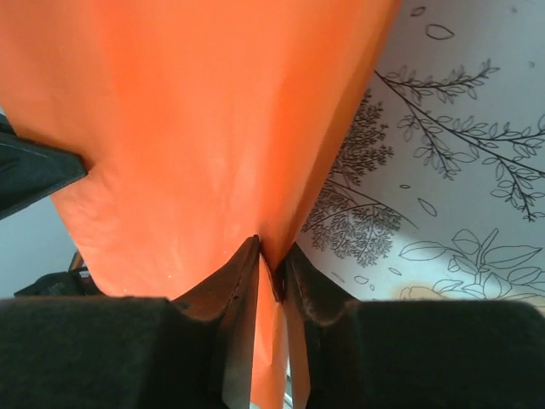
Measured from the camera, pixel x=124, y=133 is 7.0in away.
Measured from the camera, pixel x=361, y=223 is 6.0in away.
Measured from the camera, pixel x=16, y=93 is 6.8in away.
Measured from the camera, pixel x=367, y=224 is 5.9in away.
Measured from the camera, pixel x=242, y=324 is 3.0in away.
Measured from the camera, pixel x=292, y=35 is 4.6in away.
